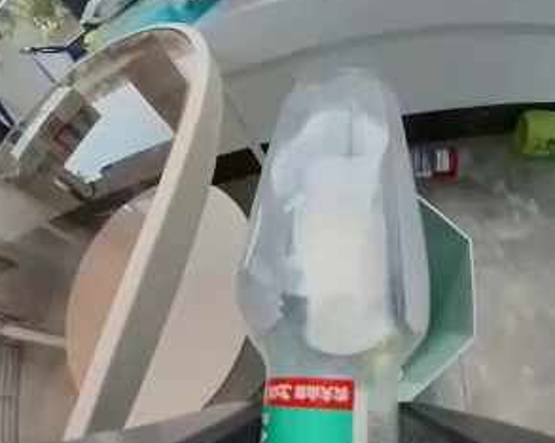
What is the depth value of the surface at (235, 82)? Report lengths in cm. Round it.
52cm
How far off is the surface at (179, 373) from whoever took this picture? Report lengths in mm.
363mm
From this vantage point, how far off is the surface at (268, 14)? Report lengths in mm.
401mm
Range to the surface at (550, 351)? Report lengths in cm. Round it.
32cm
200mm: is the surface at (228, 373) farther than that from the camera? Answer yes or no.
yes
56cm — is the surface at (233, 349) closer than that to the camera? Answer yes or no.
yes
